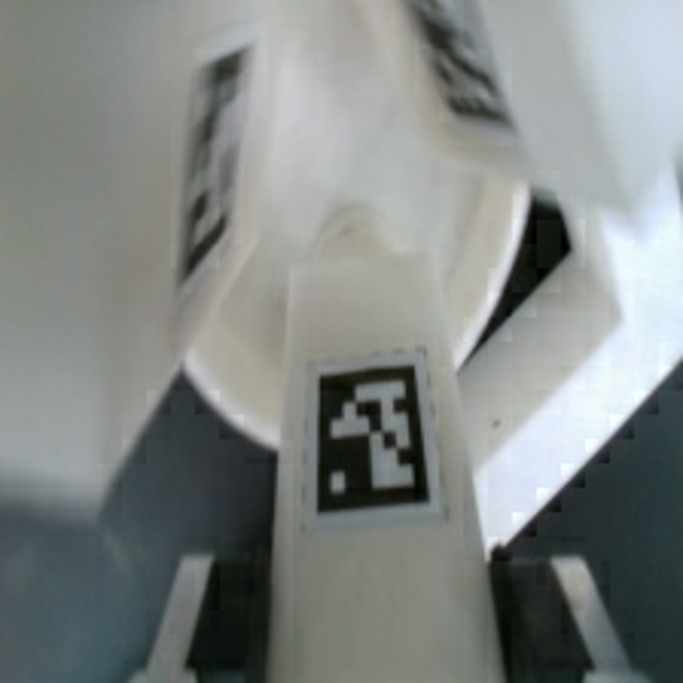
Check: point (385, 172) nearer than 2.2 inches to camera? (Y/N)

N

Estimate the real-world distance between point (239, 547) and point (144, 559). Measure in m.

0.03 metres

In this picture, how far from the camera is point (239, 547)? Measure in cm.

18 centimetres

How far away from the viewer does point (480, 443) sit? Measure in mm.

147 millimetres

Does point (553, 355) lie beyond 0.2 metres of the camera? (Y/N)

N

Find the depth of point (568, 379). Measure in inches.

6 inches

